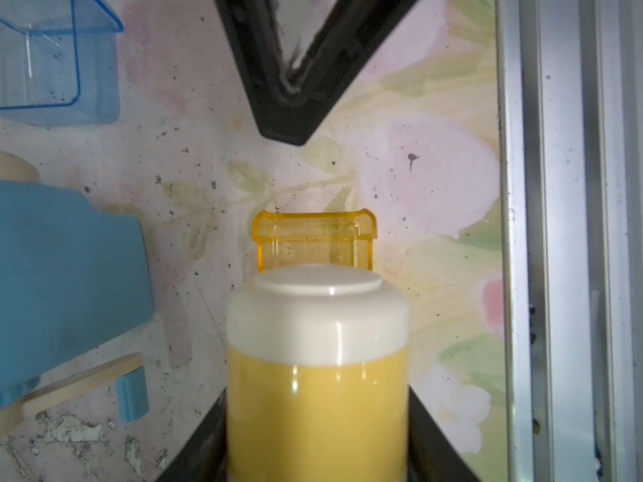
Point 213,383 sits 13.8 cm from the camera.
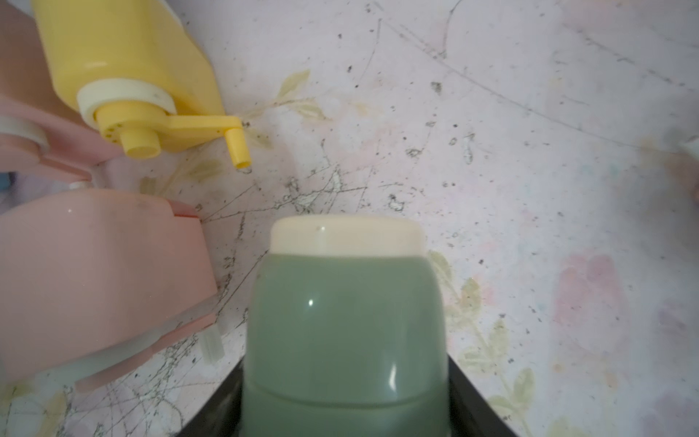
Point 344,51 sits 18.5 cm from the camera.
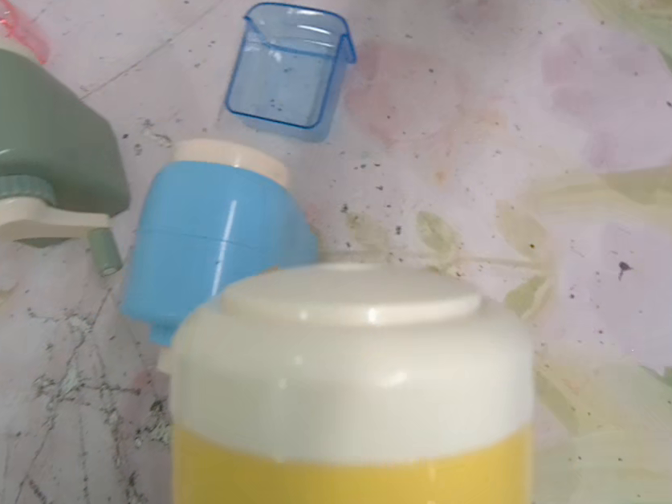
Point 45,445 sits 27.5 cm from the camera.
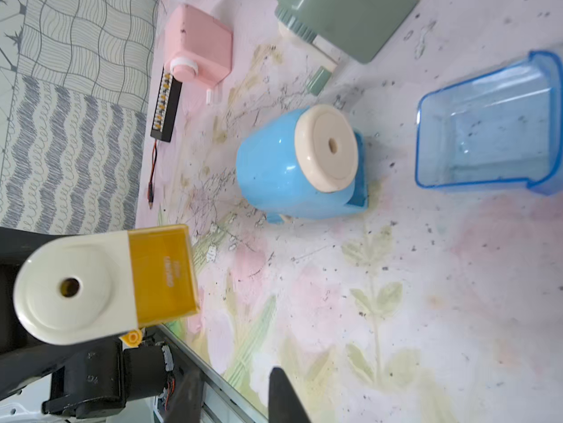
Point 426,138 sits 20.9 cm from the camera.
